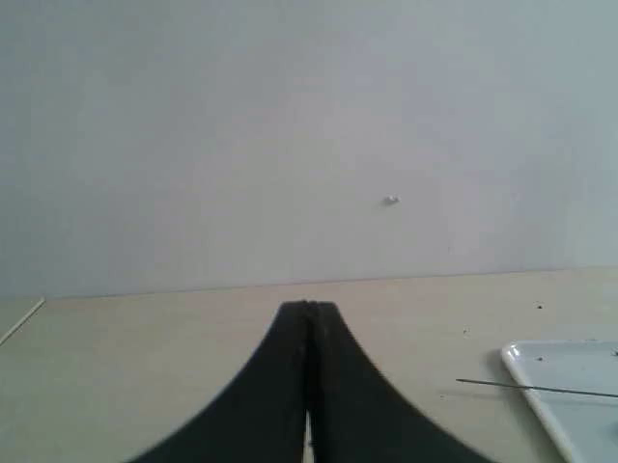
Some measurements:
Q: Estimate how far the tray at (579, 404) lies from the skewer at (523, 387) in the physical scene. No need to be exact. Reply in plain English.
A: The straight-line distance between the skewer at (523, 387) and the tray at (579, 404) is 5 cm.
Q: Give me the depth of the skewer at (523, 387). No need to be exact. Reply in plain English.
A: The estimated depth of the skewer at (523, 387) from the camera is 46 cm.
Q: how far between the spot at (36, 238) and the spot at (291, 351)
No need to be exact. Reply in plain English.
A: Straight-line distance, the spot at (36, 238) to the spot at (291, 351): 67 cm.
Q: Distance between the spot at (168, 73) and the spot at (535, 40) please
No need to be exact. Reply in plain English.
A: A straight line from the spot at (168, 73) to the spot at (535, 40) would be 45 cm long.
